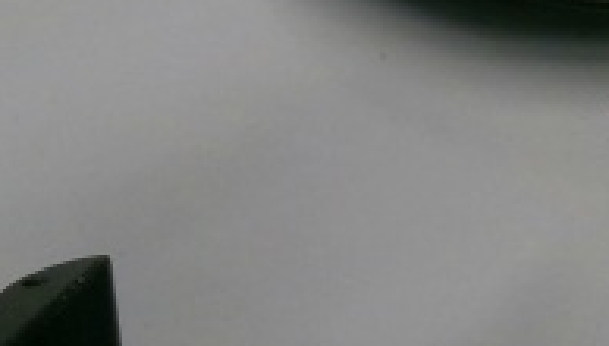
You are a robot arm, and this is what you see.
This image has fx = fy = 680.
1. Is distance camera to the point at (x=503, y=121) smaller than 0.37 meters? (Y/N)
Y.
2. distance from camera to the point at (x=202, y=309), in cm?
13.8 centimeters.
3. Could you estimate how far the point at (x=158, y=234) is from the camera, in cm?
14.9 centimeters.
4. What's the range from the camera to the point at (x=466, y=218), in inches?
5.9 inches.
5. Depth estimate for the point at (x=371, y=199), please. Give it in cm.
15.4 centimeters.
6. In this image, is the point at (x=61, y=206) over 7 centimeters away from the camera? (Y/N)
Y.
